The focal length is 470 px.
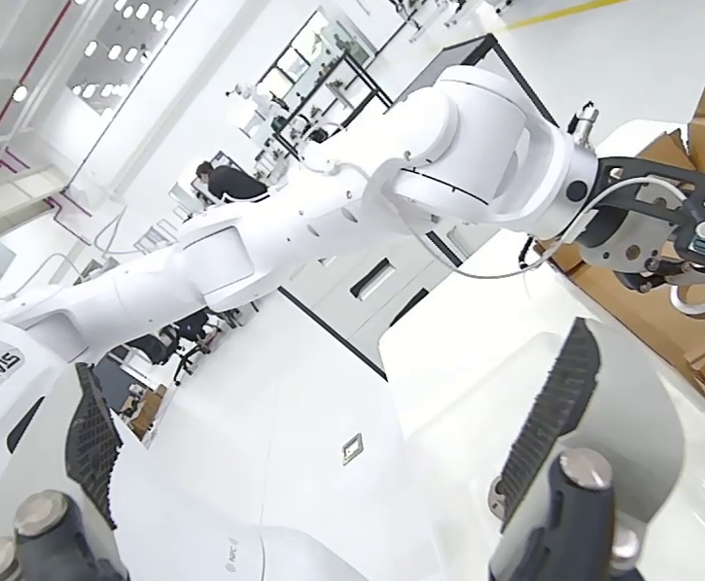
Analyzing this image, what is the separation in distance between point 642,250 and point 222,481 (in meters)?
3.018

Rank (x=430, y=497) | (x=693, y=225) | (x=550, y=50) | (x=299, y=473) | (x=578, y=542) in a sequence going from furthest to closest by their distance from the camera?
(x=550, y=50) > (x=299, y=473) > (x=430, y=497) > (x=693, y=225) > (x=578, y=542)

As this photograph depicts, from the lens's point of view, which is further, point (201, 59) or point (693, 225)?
point (201, 59)

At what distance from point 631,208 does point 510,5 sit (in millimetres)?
5432

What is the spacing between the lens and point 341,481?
1.916m

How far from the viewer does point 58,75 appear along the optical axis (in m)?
5.548

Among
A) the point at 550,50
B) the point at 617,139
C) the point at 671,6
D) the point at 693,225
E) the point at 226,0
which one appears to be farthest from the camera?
the point at 226,0

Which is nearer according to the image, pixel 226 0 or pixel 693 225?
pixel 693 225

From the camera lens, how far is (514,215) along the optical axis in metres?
0.362

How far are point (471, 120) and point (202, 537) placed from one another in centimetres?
43.7

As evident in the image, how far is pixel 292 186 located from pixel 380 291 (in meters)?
0.753

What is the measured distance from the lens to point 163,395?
15.584ft

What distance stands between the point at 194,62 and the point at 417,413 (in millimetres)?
6006

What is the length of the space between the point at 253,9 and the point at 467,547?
20.149 ft

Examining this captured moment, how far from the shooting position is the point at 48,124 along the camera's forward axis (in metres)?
5.890

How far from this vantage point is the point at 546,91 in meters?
3.168

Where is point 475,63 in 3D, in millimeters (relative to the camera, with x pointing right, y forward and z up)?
(246, 1026, 473)

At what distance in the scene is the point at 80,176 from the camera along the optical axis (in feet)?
19.687

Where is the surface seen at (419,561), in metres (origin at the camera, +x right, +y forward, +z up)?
(0.184, 1.308, -0.806)

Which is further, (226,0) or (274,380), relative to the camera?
(226,0)

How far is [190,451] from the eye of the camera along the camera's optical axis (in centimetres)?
363.9

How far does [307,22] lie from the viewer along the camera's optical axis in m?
5.443

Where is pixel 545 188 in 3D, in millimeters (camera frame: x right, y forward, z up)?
(135, 346, 72)
